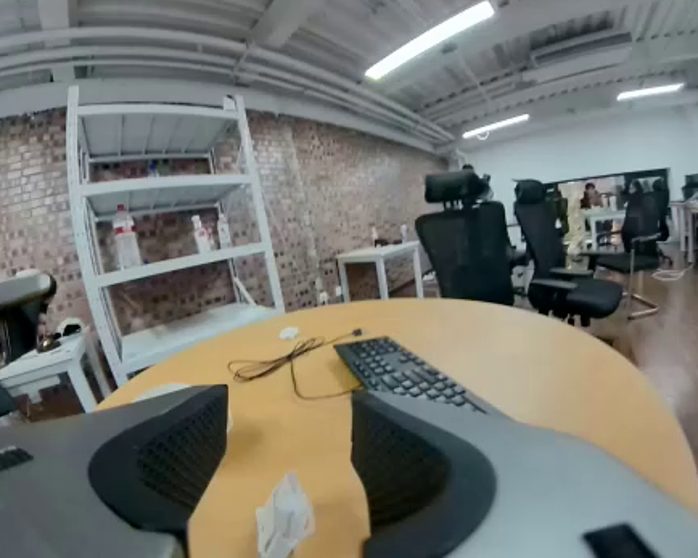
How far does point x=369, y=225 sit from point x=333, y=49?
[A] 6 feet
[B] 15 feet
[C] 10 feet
[A]
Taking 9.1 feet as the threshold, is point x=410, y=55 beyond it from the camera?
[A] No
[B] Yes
[A]
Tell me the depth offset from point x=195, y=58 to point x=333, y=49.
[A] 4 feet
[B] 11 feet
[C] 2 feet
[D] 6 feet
[C]
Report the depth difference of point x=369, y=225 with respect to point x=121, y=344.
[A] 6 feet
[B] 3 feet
[A]
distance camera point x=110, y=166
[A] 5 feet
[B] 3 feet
[B]
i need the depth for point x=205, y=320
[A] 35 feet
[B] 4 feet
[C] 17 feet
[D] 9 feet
[B]
